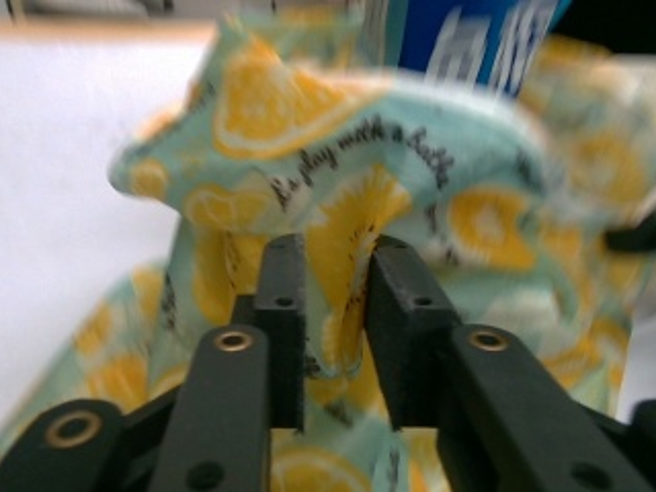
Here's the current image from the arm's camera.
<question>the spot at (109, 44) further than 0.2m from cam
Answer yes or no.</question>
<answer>Yes.</answer>
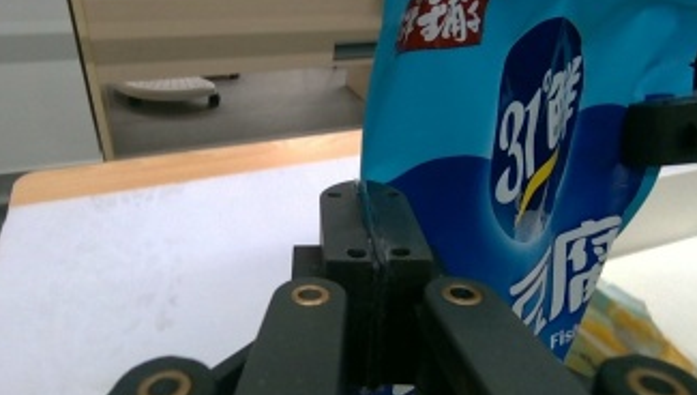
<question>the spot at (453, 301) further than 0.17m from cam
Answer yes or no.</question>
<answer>No.</answer>
